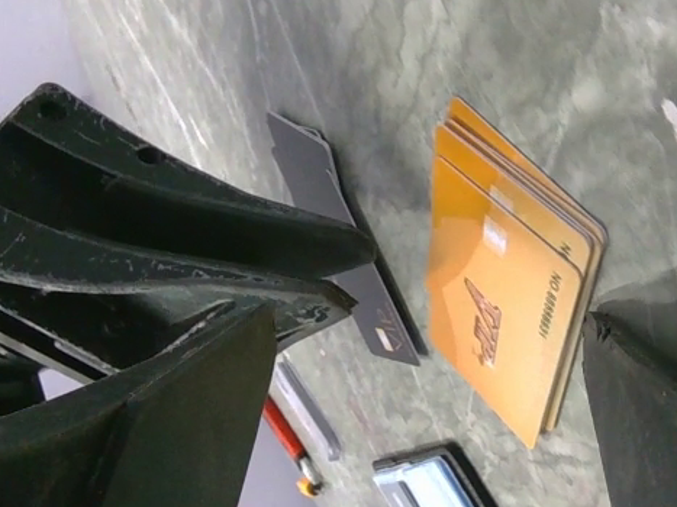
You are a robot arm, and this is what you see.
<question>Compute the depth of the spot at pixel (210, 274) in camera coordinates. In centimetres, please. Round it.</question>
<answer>Around 19 centimetres</answer>
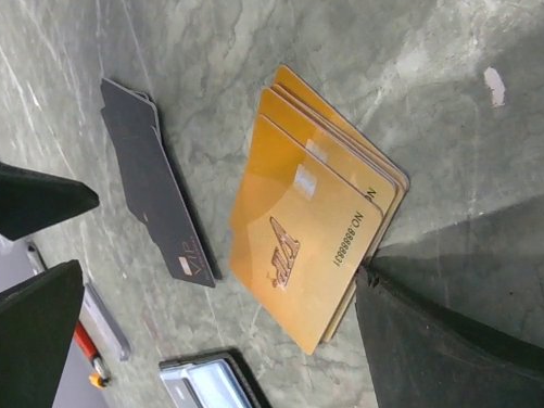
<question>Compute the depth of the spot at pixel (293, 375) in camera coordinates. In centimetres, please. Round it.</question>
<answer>Around 22 centimetres</answer>
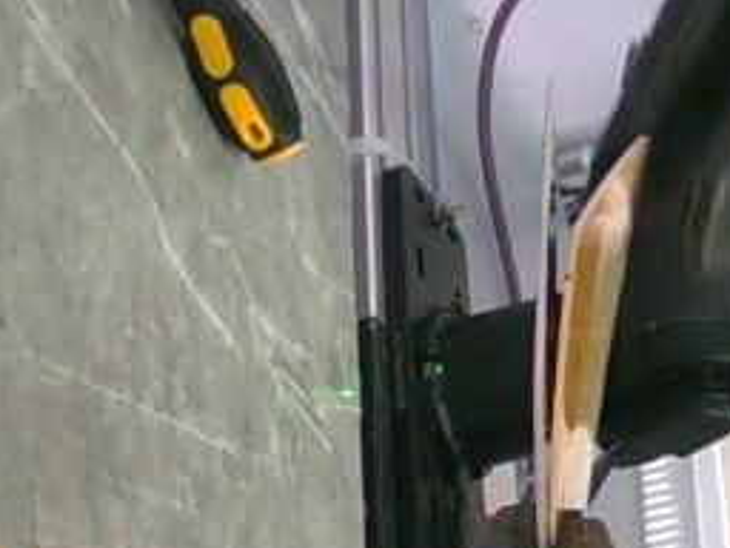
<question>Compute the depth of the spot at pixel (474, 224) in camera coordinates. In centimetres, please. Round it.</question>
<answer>Around 63 centimetres</answer>
